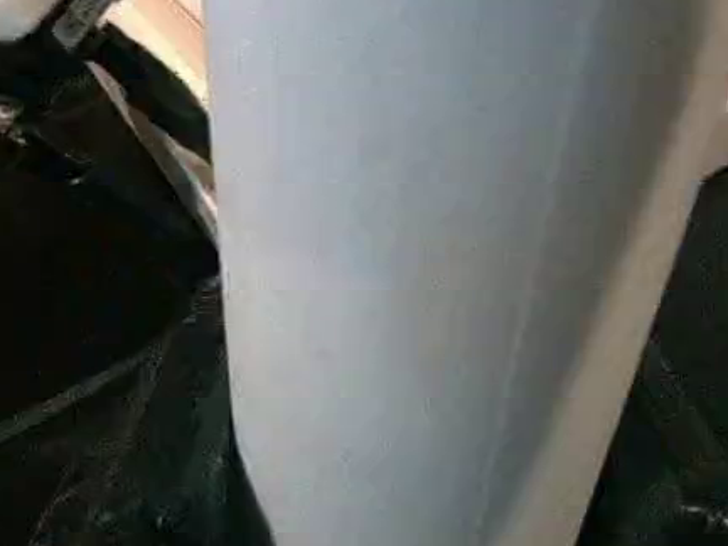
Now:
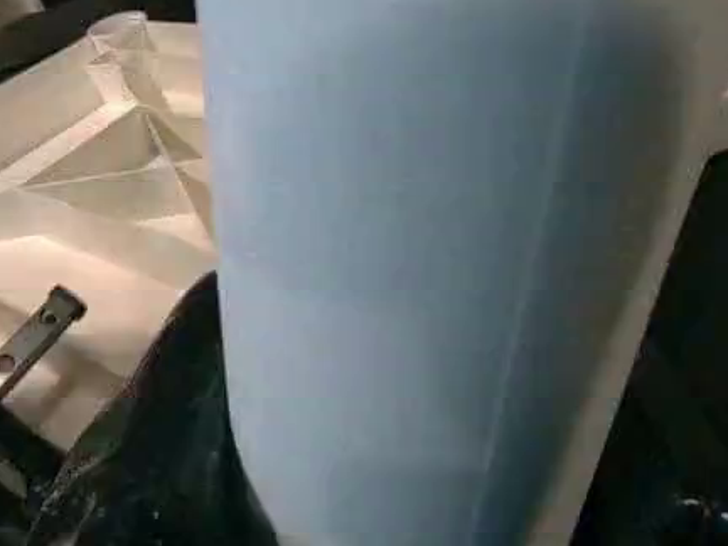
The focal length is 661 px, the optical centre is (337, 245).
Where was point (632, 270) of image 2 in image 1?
on the gripper
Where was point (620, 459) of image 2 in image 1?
on the gripper
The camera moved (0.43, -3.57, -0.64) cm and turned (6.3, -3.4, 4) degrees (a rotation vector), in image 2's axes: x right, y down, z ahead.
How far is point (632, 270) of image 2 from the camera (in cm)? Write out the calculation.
In image 1: it moves with the camera, so can't triangulate
Depth by eye ≈ 5.5 cm
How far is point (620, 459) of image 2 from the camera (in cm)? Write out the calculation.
In image 1: it moves with the camera, so can't triangulate
Depth by eye ≈ 6.9 cm
